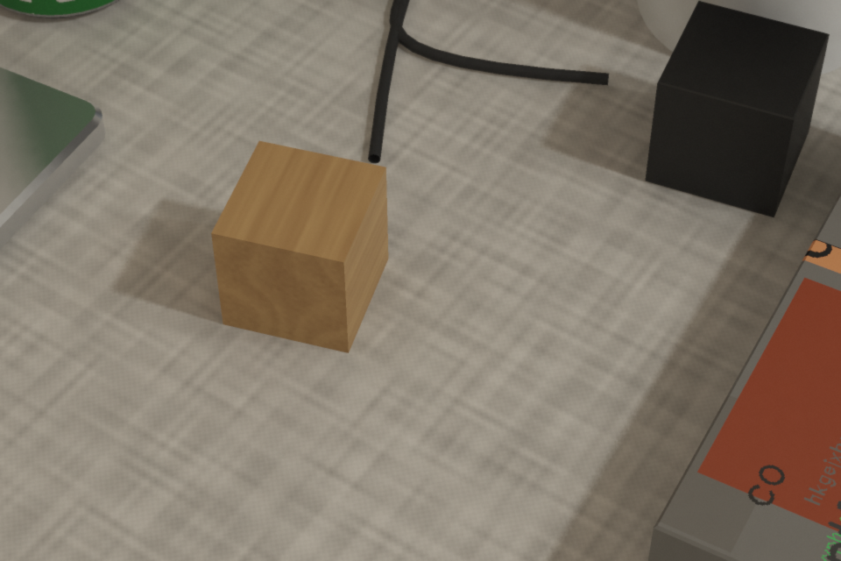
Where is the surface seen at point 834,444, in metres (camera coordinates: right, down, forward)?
(0.110, 0.044, 0.480)

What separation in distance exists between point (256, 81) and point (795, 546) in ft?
0.88

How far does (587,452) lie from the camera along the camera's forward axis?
20.54 inches

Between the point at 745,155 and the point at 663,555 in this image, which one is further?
the point at 745,155

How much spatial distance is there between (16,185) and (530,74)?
179mm

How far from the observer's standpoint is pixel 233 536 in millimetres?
503

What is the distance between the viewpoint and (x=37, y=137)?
23.37 inches

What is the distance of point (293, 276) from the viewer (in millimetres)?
528

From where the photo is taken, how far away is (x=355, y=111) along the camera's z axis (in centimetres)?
61.9

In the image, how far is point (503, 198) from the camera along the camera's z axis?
0.59 meters

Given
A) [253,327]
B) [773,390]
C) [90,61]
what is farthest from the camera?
[90,61]

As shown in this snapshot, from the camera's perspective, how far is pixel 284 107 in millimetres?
621

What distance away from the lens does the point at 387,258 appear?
22.50 inches

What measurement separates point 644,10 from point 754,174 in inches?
3.97

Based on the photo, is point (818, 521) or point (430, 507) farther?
point (430, 507)

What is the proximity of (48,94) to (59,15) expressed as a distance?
0.166 ft

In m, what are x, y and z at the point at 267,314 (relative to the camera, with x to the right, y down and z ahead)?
(-0.046, 0.010, 0.545)
